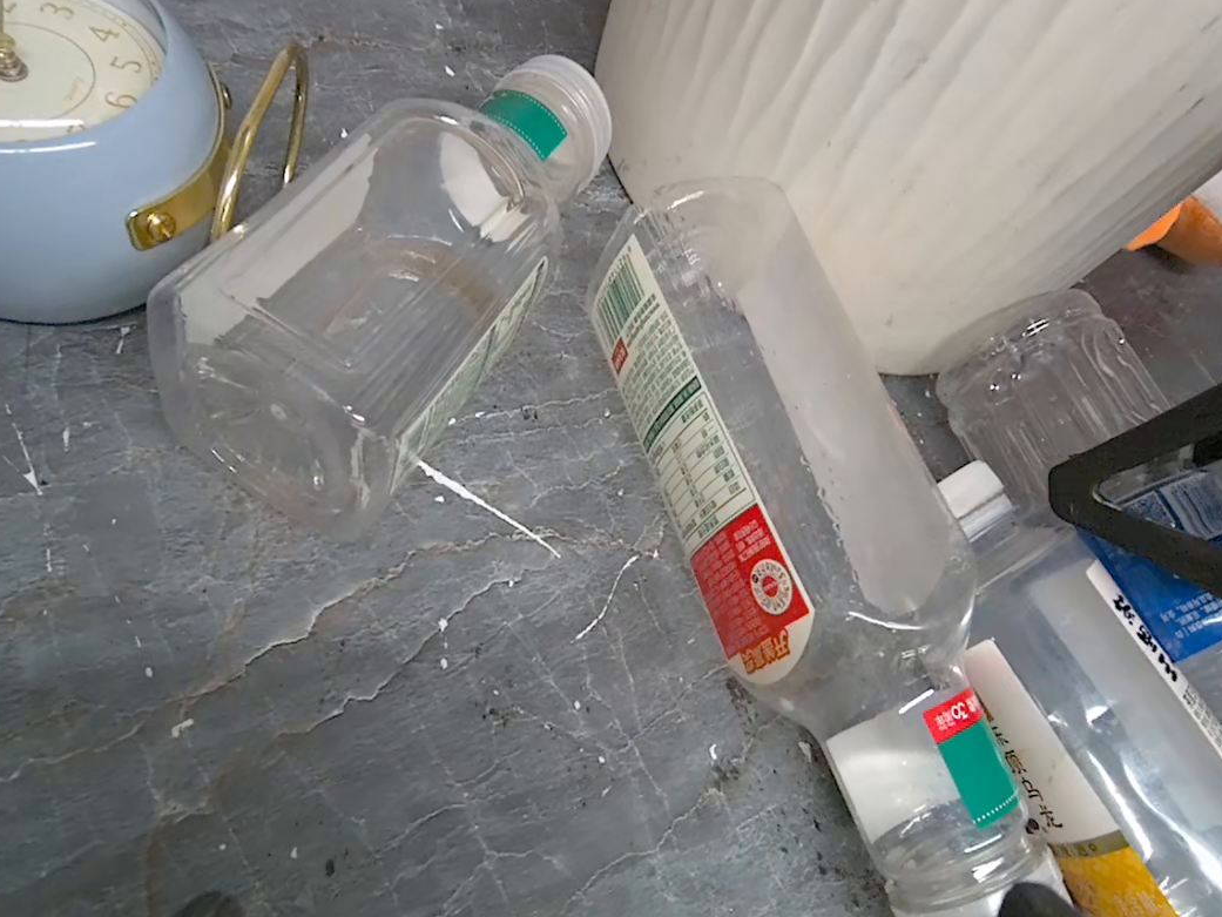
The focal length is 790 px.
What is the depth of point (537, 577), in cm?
22.5
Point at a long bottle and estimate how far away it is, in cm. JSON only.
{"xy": [825, 544], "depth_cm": 19.2}
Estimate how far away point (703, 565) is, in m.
0.218
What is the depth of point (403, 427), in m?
0.180
